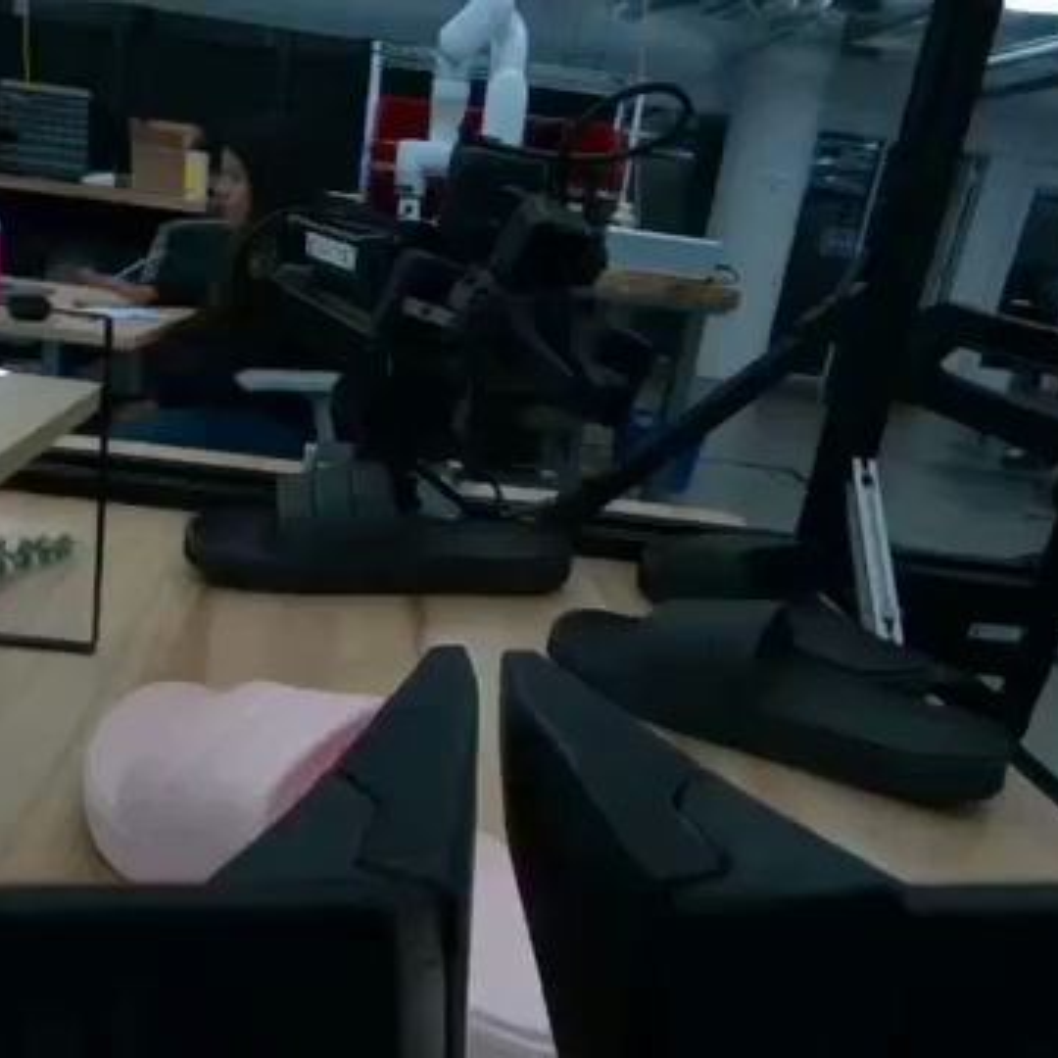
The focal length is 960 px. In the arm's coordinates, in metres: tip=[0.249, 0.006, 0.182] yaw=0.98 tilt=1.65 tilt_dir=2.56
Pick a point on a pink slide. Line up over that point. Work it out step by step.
Pink slide: at (207, 759)
Where the gripper would land: below the picture
Gap right in the picture ≈ -0.066 m
Gap up in the picture ≈ 0.228 m
Picture right, in the arm's axes = (cos(yaw), sin(yaw)) = (cos(0.98), sin(0.98)) = (0.557, 0.830)
Picture up, in the arm's axes = (-sin(yaw), cos(yaw)) = (-0.830, 0.557)
Move = gap right × picture right + gap up × picture up = -0.066 × (0.557, 0.830) + 0.228 × (-0.830, 0.557) = (-0.226, 0.072) m
Goal = tip + move = (0.249, 0.006) + (-0.226, 0.072) = (0.023, 0.078) m
Length of the move = √((-0.226)² + 0.072²) = 0.237 m
Already lined up (within 0.02 m)? 0.237 ≥ 0.02, so no
